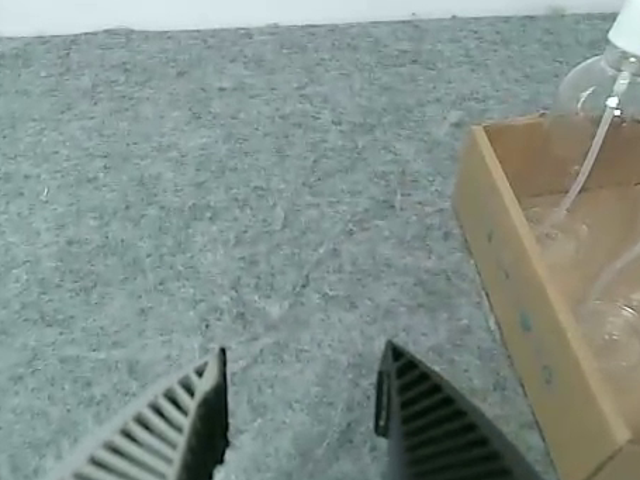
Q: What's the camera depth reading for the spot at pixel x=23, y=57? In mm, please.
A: That's 416mm.
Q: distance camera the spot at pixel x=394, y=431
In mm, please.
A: About 102mm.
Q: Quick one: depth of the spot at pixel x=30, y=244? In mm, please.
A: 318mm.
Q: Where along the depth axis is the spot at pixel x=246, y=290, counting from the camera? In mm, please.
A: 304mm from the camera.
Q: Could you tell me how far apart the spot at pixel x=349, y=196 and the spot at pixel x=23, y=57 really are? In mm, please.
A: It's about 242mm.
